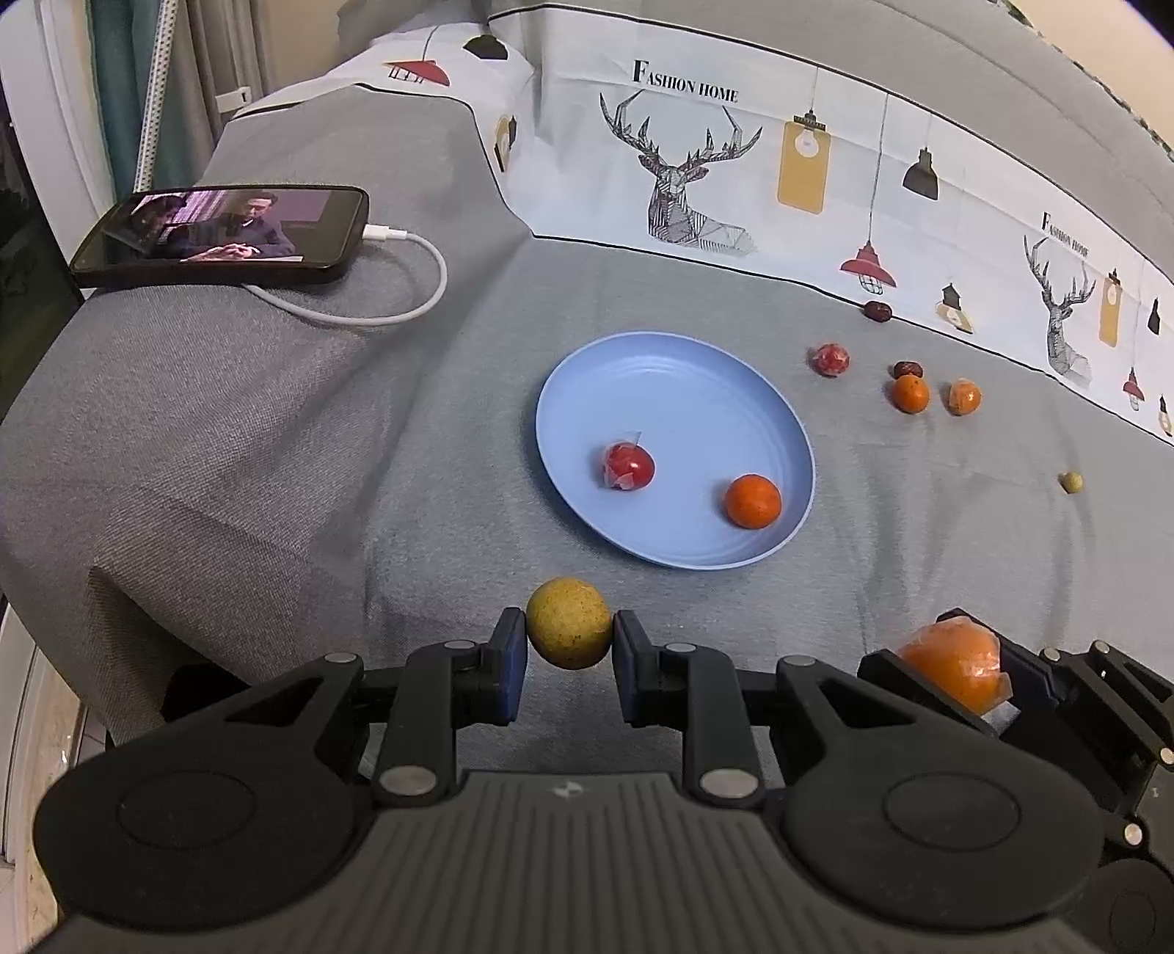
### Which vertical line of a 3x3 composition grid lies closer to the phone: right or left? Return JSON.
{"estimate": "left"}

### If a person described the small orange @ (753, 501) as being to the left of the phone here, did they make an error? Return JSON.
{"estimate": "yes"}

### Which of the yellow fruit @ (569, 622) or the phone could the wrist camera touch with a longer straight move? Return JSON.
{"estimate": "the phone"}

